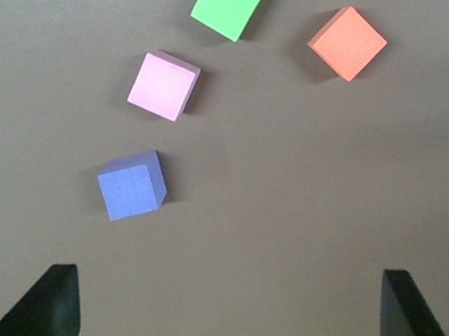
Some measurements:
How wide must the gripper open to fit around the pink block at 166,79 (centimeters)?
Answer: 6.2
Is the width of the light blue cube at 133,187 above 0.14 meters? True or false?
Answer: false
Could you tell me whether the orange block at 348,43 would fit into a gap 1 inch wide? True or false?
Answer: false
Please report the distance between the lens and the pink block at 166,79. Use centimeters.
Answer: 59.2
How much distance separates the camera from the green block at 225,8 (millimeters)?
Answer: 576
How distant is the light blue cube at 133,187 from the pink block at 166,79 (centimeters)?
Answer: 13.9
